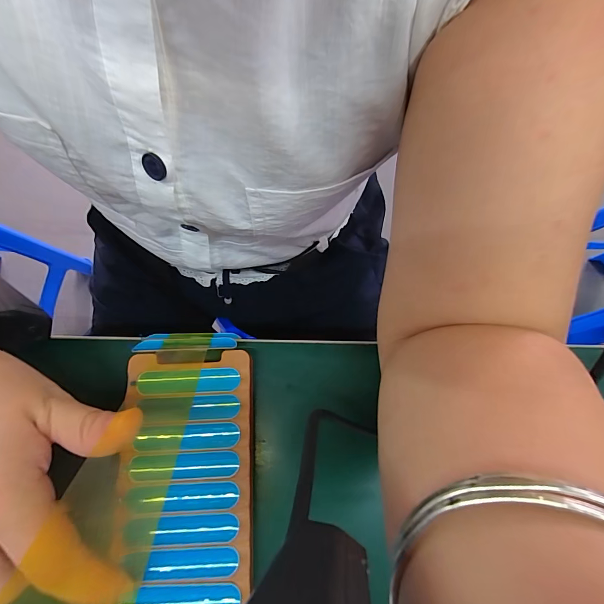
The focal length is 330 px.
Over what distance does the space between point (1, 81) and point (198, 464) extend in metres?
0.225

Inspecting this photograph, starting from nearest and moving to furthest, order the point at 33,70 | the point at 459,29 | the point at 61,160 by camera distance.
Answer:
the point at 459,29
the point at 33,70
the point at 61,160

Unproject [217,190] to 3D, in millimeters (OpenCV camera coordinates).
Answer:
(-51, -67, 196)

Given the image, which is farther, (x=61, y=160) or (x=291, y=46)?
(x=61, y=160)

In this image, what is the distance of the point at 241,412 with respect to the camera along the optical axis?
195 mm

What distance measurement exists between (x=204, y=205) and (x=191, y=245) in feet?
0.300

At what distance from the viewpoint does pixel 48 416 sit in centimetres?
15.5

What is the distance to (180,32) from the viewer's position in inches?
5.63

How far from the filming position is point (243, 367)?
7.96 inches

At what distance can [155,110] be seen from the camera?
15.9 cm

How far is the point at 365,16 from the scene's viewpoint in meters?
0.126

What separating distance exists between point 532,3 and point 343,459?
287mm

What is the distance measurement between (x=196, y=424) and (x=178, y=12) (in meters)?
0.203

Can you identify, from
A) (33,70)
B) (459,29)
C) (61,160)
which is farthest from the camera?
(61,160)

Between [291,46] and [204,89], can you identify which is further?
[204,89]

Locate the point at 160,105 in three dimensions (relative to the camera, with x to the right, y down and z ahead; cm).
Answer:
(-6.8, -9.4, 15.7)

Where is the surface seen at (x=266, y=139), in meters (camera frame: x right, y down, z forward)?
(-0.017, -0.078, 0.158)

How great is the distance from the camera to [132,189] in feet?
0.644

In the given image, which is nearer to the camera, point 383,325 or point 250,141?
point 250,141

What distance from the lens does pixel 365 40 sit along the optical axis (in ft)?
0.433

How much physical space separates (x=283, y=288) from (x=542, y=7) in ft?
1.064

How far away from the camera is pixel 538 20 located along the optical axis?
104mm

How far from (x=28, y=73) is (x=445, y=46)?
180mm
